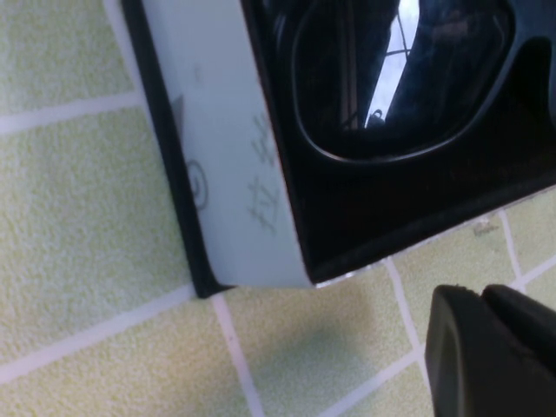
the depth at pixel (499, 388)?
2.9 in

Find how much deeper pixel (342, 314) is than pixel (86, 175) in this image.
1.3 in

Report the depth value at pixel (398, 304).
6.0 in

Is pixel (274, 388) less than 10 in away from where the picture was taken? Answer yes or no.
Yes

